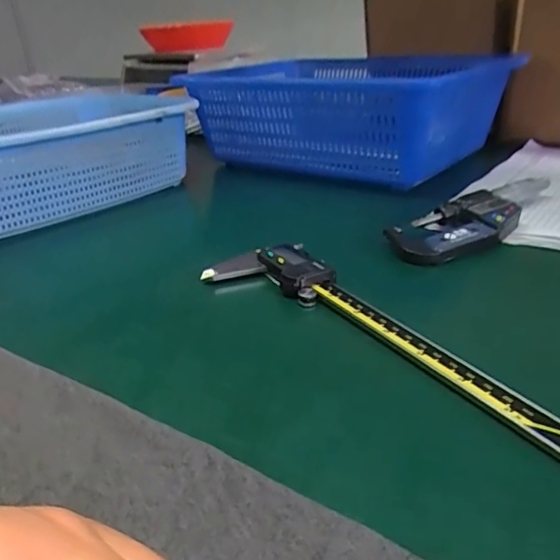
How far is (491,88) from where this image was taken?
528mm

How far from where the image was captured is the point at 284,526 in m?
0.17

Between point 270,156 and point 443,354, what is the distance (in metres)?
0.39

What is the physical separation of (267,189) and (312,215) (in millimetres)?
71

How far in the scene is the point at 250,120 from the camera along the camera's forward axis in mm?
550

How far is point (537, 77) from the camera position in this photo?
22.44 inches

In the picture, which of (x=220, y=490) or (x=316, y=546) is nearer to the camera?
(x=316, y=546)

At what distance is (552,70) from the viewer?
55.6 cm

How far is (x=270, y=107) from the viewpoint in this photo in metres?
0.52

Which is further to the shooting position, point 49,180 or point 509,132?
point 509,132

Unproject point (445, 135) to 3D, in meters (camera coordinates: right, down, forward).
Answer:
(0.168, -0.147, 0.526)

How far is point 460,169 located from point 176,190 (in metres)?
0.31

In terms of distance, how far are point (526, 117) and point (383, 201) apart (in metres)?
0.25

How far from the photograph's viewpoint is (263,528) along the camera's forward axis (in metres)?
0.17

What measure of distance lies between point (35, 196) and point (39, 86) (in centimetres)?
67.4

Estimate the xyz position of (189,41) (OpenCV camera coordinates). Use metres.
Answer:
(-0.157, -0.414, 0.899)

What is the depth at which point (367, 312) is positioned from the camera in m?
0.29

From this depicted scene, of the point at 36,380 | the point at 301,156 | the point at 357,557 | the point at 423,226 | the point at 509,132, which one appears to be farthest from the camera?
the point at 509,132

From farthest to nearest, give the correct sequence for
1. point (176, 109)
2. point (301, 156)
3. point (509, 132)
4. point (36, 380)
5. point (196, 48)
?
1. point (196, 48)
2. point (509, 132)
3. point (301, 156)
4. point (176, 109)
5. point (36, 380)

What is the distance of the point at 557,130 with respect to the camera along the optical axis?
0.63 m

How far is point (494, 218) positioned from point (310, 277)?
0.512 ft

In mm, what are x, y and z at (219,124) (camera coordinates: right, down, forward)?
(-68, -174, 582)

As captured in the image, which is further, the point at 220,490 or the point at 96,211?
the point at 96,211
